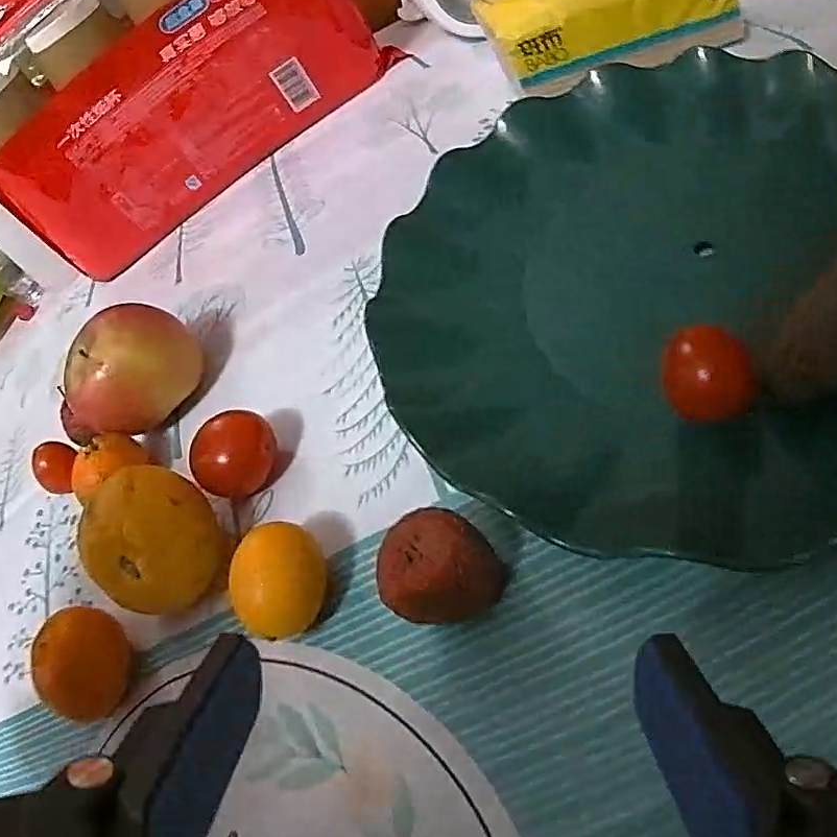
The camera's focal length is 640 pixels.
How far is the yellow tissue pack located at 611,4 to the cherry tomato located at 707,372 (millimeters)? 233 mm.
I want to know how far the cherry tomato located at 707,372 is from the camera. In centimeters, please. 15.5 cm.
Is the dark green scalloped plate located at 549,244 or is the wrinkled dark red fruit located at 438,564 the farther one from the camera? The dark green scalloped plate.
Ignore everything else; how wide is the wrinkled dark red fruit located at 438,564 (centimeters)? 3.4 cm.
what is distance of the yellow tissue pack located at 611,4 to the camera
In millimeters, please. 251 mm.
